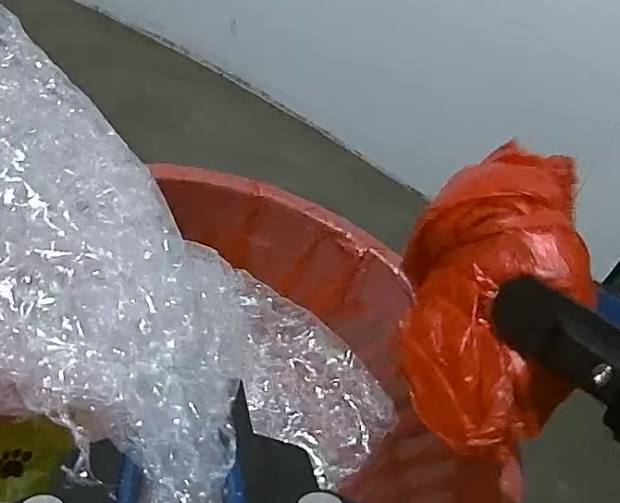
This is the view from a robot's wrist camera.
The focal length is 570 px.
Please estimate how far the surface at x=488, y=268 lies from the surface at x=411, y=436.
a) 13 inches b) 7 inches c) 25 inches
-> b) 7 inches
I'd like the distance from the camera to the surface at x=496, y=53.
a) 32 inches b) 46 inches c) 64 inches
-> b) 46 inches
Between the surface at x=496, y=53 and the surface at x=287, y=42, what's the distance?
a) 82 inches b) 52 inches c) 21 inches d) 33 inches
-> c) 21 inches
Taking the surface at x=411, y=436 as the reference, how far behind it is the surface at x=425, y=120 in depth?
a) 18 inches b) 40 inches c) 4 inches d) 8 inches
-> b) 40 inches
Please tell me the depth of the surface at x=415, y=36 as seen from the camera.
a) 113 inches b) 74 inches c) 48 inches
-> c) 48 inches
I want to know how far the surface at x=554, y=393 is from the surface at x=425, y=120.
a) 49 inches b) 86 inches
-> a) 49 inches
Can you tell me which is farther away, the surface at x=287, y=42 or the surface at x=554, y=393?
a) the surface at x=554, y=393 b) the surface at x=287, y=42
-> b) the surface at x=287, y=42
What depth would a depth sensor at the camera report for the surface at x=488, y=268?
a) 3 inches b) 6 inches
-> b) 6 inches
